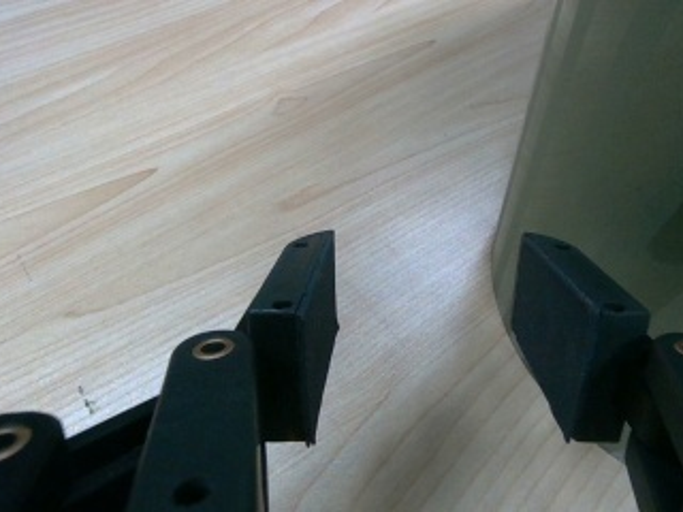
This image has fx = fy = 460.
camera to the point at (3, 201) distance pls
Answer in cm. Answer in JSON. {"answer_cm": 21.3}
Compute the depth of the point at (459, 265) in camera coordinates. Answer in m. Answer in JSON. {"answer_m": 0.187}
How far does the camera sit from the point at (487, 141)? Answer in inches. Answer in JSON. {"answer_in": 8.9}
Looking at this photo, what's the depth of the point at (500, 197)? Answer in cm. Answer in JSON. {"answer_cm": 20.6}
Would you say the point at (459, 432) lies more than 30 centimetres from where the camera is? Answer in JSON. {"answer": false}
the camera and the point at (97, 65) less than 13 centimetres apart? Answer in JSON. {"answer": false}
